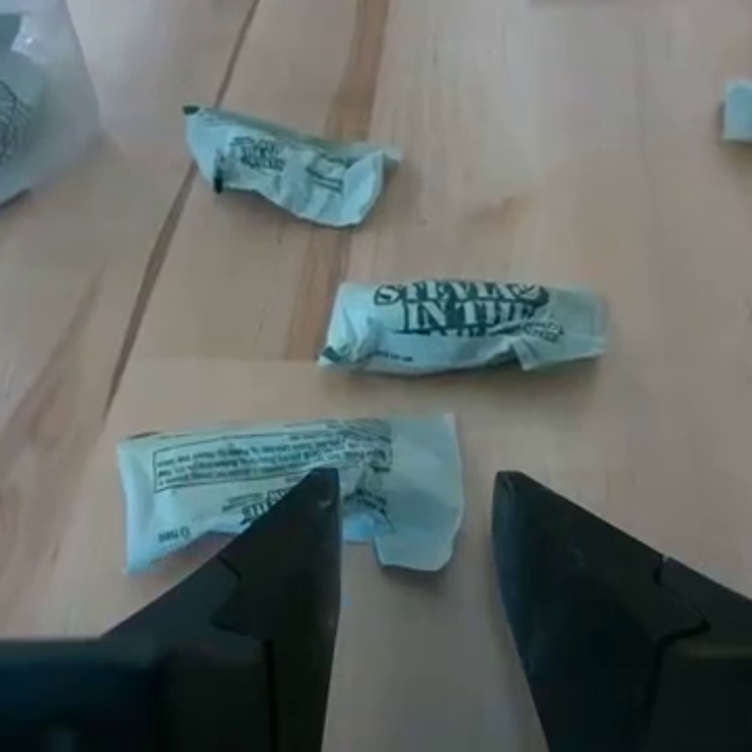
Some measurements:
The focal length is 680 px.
Depth of the small pale green-and-white printed wrappers from the viewer in cm? A rough figure will do. Format: JSON
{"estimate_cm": 12}
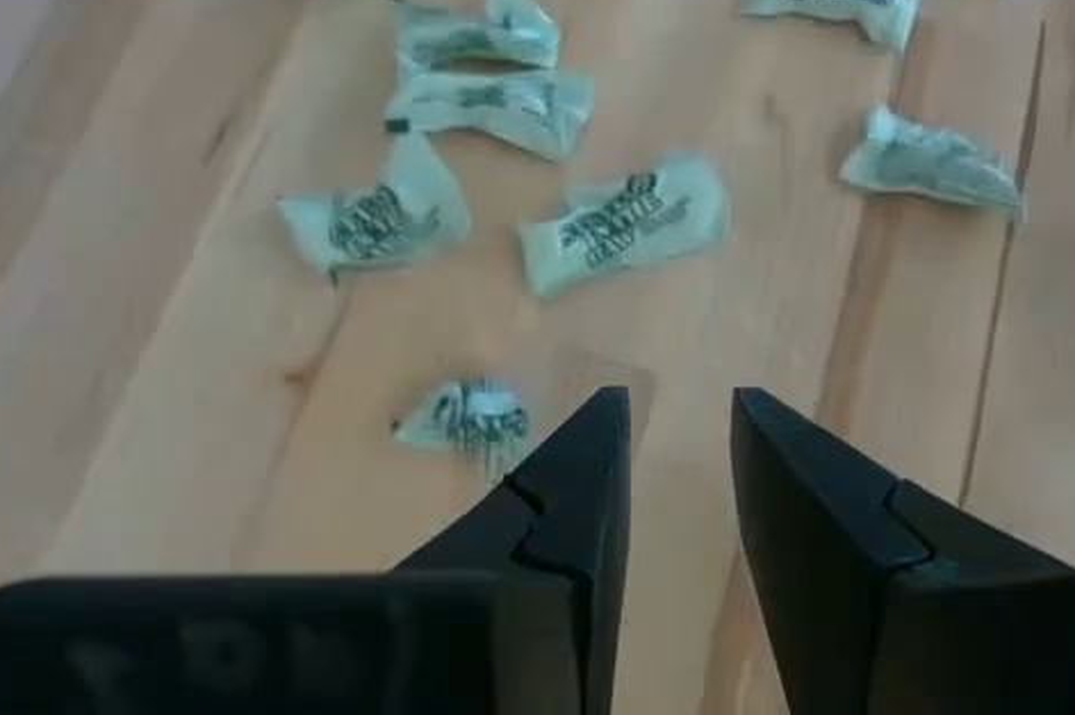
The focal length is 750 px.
Depth of the wrappers from the viewer in cm? A rough figure will do. Format: JSON
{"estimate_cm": 21}
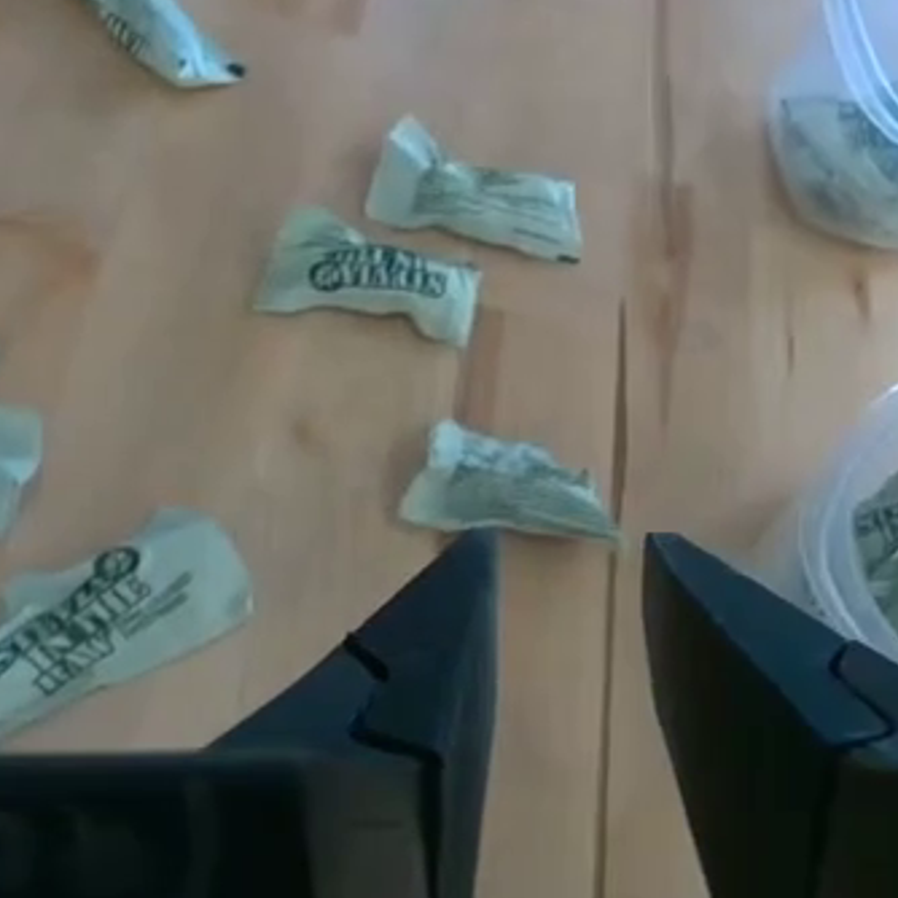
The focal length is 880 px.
Depth of the small wrapper from the viewer in cm? A rough figure will do. Format: JSON
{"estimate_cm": 20}
